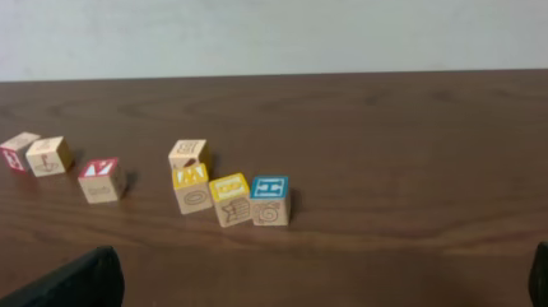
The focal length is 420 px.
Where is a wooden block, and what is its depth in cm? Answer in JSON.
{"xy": [13, 148], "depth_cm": 43.0}
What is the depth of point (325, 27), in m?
0.575
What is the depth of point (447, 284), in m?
0.286
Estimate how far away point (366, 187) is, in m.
0.382
